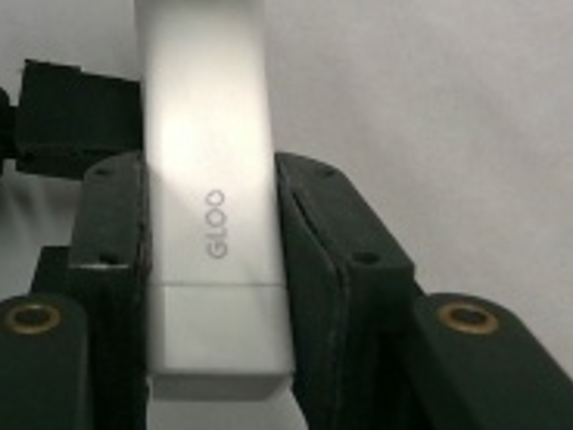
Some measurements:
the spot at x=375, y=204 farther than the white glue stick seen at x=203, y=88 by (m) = 0.069
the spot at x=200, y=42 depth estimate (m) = 0.088
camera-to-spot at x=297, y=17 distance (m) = 0.172
